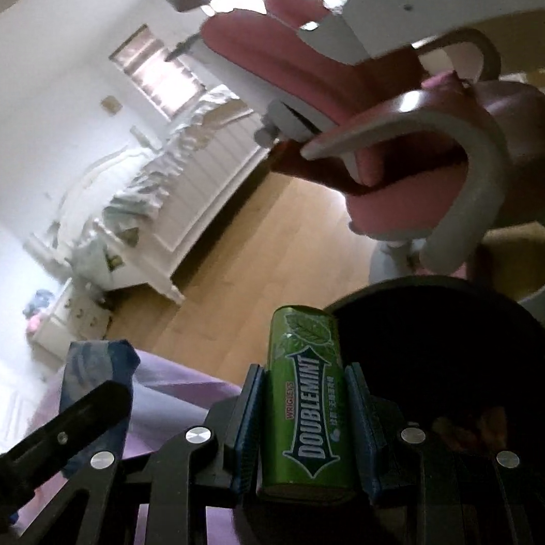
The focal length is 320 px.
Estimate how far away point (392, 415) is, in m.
0.093
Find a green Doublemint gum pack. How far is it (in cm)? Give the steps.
Position in the image: (305, 405)
Endpoints: (266, 401), (346, 407)
Size in the image = √((346 − 266)² + (407 − 401)²) = 80 px
Physical size ≈ 2.7 cm
Distance from the camera = focal length × physical size ÷ size in the image = 320 × 2.7 ÷ 80 = 10.8 cm
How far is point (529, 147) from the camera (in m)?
0.314
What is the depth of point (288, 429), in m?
0.092
